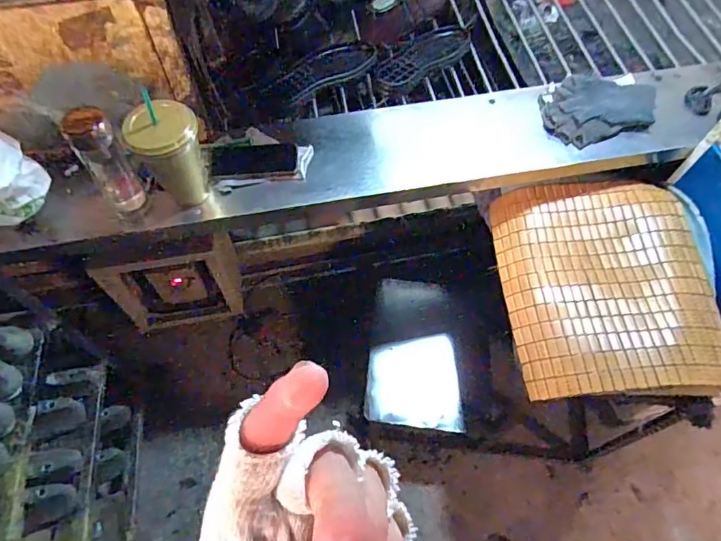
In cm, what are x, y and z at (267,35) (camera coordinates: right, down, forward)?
(-19.6, -49.6, 105.8)

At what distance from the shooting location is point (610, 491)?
1299 millimetres

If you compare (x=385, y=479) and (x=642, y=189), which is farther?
(x=642, y=189)

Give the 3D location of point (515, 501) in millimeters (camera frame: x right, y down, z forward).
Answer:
(400, 598, 1298)

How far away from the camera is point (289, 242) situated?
4.468 ft

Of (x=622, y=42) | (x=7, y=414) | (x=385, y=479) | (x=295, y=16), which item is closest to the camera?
(x=385, y=479)

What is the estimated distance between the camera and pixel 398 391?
1234mm

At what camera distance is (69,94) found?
82.6cm

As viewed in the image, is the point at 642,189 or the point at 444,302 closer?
the point at 642,189

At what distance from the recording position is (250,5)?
1.030 m

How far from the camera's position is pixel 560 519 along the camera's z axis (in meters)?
1.267

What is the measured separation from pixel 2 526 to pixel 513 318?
2.909ft

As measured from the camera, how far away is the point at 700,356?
834 mm

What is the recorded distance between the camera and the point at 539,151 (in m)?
1.026

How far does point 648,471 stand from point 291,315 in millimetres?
1037

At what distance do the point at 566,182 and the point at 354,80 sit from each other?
503 mm

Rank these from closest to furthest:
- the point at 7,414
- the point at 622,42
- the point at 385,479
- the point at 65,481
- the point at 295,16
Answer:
1. the point at 385,479
2. the point at 7,414
3. the point at 65,481
4. the point at 295,16
5. the point at 622,42

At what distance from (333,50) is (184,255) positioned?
558mm

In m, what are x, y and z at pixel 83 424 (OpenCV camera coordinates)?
(-0.552, 0.307, 0.998)

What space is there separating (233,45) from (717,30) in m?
1.171

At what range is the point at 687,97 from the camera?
105.6 cm

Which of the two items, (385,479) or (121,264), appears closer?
(385,479)

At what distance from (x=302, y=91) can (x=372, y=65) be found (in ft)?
0.565
